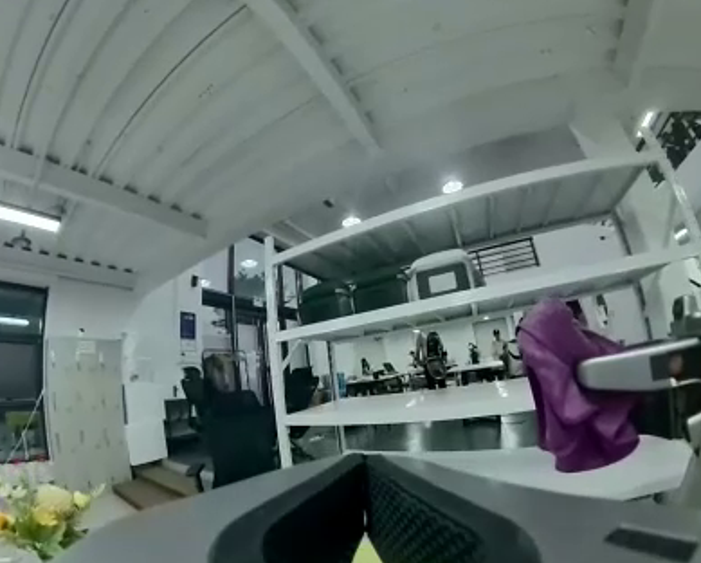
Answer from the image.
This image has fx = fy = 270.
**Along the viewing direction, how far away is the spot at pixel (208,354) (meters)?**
4.47

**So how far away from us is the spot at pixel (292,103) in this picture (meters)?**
1.69

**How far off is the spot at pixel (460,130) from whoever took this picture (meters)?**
1.80

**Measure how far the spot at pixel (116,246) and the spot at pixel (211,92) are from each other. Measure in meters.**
2.46

